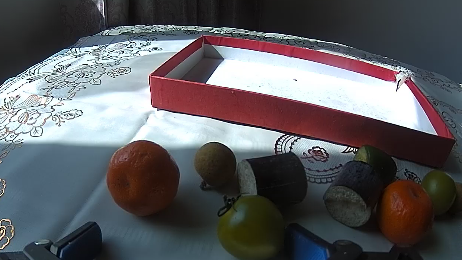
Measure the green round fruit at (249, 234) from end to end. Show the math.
True size ~ 3.3 cm
Edge pixels: (231, 254), (276, 207)
Size in the image = sqrt((276 - 231)**2 + (254 - 207)**2) = 65 px
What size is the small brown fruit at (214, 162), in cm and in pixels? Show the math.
True size ~ 2.9 cm
Edge pixels: (208, 142), (222, 185)
Size in the image = sqrt((222 - 208)**2 + (185 - 142)**2) = 45 px
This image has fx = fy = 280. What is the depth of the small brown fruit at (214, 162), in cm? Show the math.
Depth = focal length * true size / size in the image = 280 * 2.9 / 45 = 18.0 cm
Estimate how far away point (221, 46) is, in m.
0.388
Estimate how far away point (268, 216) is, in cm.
13.0
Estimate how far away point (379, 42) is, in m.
0.975
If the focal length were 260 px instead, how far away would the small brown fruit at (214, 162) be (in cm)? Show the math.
Depth = focal length * true size / size in the image = 260 * 2.9 / 45 = 16.8 cm
